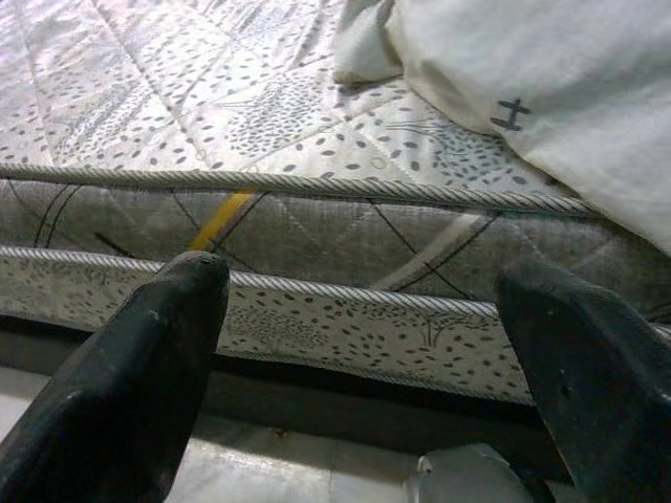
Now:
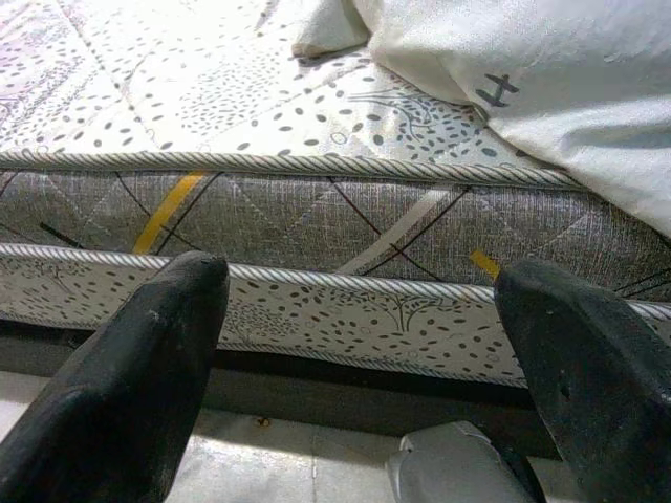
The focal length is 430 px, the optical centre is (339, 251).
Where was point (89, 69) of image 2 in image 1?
[143, 93]
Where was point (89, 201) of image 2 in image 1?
[144, 214]
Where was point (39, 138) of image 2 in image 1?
[99, 155]
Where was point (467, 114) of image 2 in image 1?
[497, 144]
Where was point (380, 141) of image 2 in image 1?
[417, 168]
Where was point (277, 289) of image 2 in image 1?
[312, 302]
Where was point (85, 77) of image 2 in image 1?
[140, 100]
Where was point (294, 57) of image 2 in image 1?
[334, 85]
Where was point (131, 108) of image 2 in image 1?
[183, 130]
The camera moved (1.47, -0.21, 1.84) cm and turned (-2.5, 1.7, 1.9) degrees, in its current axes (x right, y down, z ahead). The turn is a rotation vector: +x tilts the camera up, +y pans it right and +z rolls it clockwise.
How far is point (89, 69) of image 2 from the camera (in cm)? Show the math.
Match in image 1: (143, 93)
Lens distortion: small
Without the rotation = (143, 93) rotated by (2.5, -1.7, -1.9) degrees = (118, 76)
Disparity in x = 118 - 89 = 29 px
Pixels from centre = 118 - 339 = -221 px
Depth = (focal length * move right - pixels from centre * move ahead) / disparity = (430 * 1.47 - (-221) * 1.84) / 29 = (632.1 - (-406.64)) / 29 = 1038.74 / 29 = 35.8 cm
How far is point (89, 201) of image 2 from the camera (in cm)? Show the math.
Match in image 1: (144, 214)
Lens distortion: small
Without the rotation = (144, 214) rotated by (2.5, -1.7, -1.9) degrees = (126, 201)
Disparity in x = 126 - 89 = 37 px
Pixels from centre = 126 - 339 = -213 px
Depth = (focal length * move right - pixels from centre * move ahead) / disparity = (430 * 1.47 - (-213) * 1.84) / 37 = (632.1 - (-391.92)) / 37 = 1024.02 / 37 = 27.7 cm
